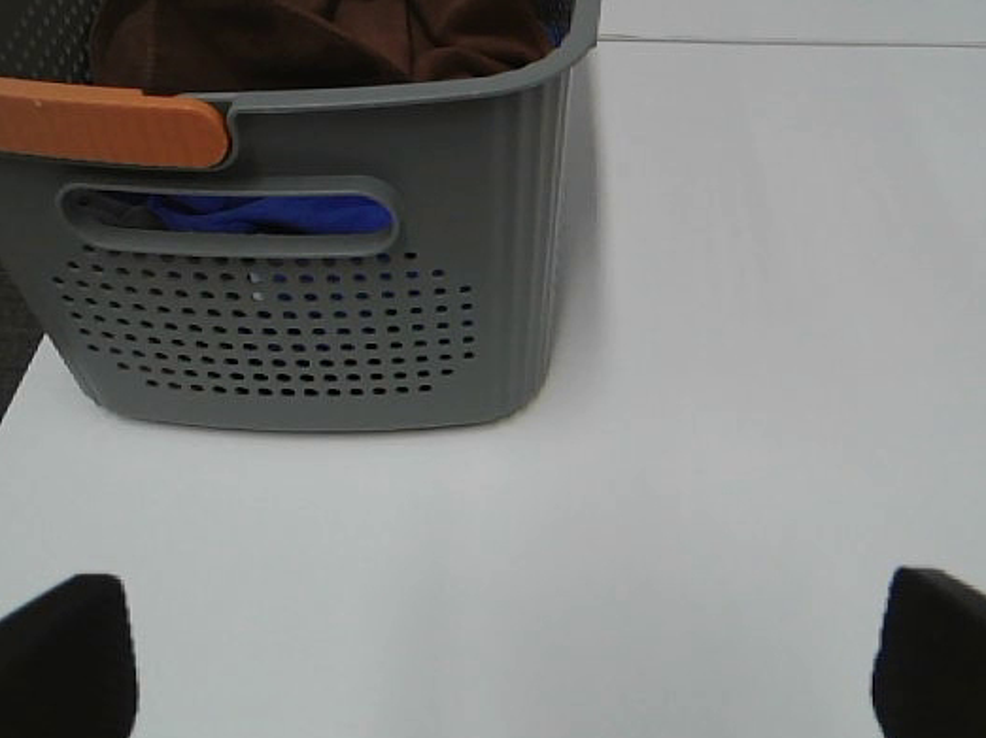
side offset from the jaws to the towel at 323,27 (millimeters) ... 80 to the left
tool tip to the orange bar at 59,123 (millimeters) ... 261
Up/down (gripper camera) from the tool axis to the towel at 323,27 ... up
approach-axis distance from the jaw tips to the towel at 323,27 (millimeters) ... 371
